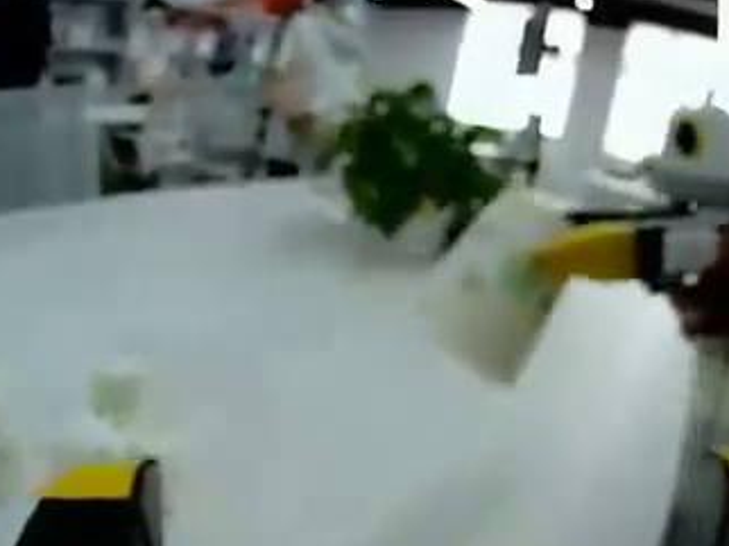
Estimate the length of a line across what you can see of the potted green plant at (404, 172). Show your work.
Actual size ~ 25.1 cm
Edges: (361, 219), (454, 120)
Size in the image = sqrt((454 - 361)**2 + (219 - 120)**2) = 136 px
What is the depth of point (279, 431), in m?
0.41
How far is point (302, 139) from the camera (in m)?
1.52
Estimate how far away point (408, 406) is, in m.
0.49
